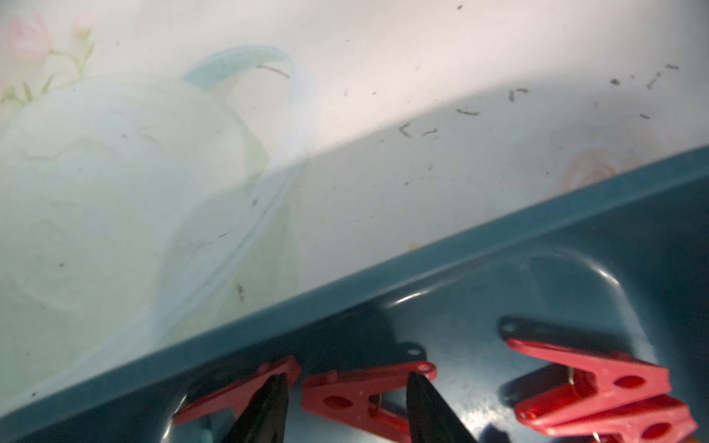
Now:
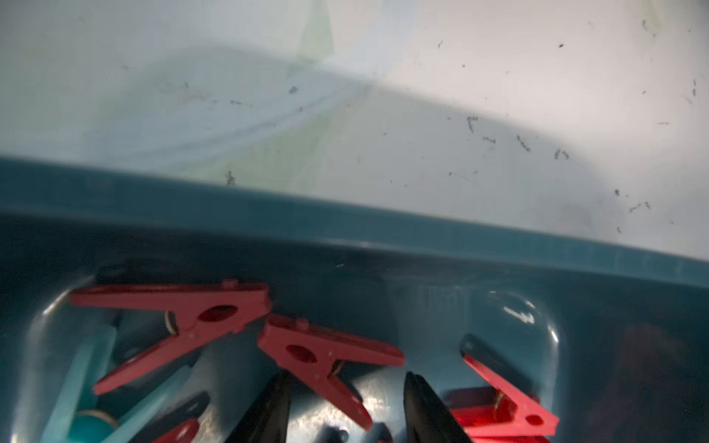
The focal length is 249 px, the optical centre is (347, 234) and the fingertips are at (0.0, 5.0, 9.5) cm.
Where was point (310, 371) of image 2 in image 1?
[352, 414]
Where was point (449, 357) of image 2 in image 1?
[494, 348]
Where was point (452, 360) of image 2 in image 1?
[498, 349]
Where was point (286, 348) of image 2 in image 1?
[324, 402]
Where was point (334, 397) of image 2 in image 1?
[380, 430]
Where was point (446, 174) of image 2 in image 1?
[404, 185]
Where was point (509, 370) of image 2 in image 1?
[573, 334]
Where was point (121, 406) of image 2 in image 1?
out of view
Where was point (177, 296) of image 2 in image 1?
[232, 393]
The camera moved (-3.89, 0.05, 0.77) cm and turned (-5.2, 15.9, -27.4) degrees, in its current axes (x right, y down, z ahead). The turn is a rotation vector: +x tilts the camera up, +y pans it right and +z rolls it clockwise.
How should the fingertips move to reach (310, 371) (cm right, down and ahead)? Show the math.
In image 1: (352, 414)
Lens distortion: small
Corrected for the turn = (352, 414) rotated by (5.2, -15.9, 27.4) degrees = (204, 360)
Parallax in x = 204 - 310 = -106 px
Pixels from centre = 204 - 347 = -143 px
Depth = (focal length * move right - pixels from centre * move ahead) / parallax = (249 * (-3.89) - (-143) * 0.77) / (-106) = (-968.61 - (-110.11)) / (-106) = -858.5 / (-106) = 8.1 cm
Right of the camera ~ -1.2 cm
Down from the camera ~ 4.2 cm
From the fingertips = (right, down, depth) - fingertips = (-1.2, 4.2, 8.1) - (0.0, 5.0, 9.5) = (-1.2, -0.8, -1.4) cm
Between the fingers? maybe
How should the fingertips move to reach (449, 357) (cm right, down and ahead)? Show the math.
In image 1: (494, 348)
Lens distortion: small
Corrected for the turn = (494, 348) rotated by (5.2, -15.9, 27.4) degrees = (357, 347)
Parallax in x = 357 - 449 = -92 px
Pixels from centre = 357 - 347 = 10 px
Depth = (focal length * move right - pixels from centre * move ahead) / parallax = (249 * (-3.89) - 10 * 0.77) / (-92) = (-968.61 - 7.7) / (-92) = -976.31 / (-92) = 10.6 cm
Right of the camera ~ 4.4 cm
Down from the camera ~ 4.9 cm
From the fingertips = (right, down, depth) - fingertips = (4.4, 4.9, 10.6) - (0.0, 5.0, 9.5) = (4.4, -0.1, 1.1) cm
Between the fingers? maybe
